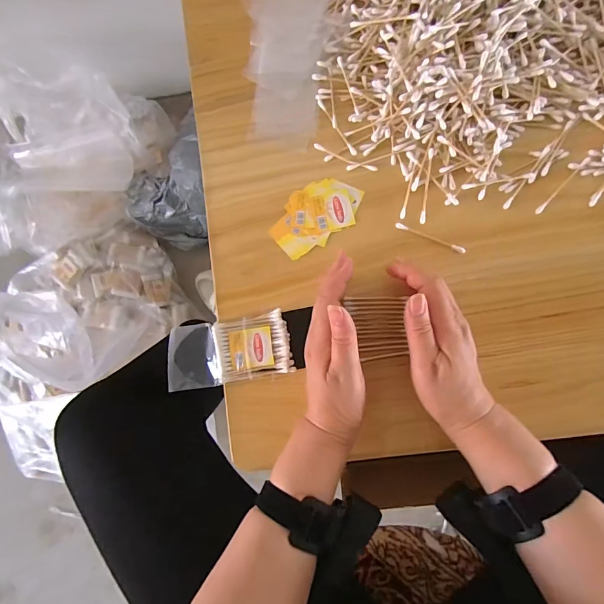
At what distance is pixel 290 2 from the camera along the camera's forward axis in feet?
1.358

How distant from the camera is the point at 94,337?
75.7 cm

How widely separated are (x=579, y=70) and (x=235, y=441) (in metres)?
0.512

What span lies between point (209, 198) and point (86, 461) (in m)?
0.339

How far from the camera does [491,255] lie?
385mm

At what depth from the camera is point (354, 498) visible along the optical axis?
1.093ft

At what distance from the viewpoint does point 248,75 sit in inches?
16.47

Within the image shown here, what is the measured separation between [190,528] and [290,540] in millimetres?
240

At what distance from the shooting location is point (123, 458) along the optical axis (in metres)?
0.467

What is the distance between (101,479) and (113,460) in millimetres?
24

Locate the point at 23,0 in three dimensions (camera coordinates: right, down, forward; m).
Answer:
(-0.691, -0.747, 0.937)

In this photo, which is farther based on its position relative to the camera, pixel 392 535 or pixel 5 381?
pixel 5 381

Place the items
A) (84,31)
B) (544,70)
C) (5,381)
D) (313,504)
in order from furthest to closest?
(84,31), (5,381), (544,70), (313,504)

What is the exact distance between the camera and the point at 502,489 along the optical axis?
0.952 ft

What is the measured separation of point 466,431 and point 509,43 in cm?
37.8

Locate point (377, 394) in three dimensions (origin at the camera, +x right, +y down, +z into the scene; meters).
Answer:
(0.078, 0.096, 0.390)

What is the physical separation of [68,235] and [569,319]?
1.010 metres

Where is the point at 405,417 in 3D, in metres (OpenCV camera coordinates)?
(0.105, 0.117, 0.383)

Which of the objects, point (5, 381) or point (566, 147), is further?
point (5, 381)

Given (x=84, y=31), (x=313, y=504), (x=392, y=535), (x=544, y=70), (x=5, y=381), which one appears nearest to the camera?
(x=313, y=504)

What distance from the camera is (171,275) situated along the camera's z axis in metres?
0.905

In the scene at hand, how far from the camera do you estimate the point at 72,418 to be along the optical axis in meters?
0.454
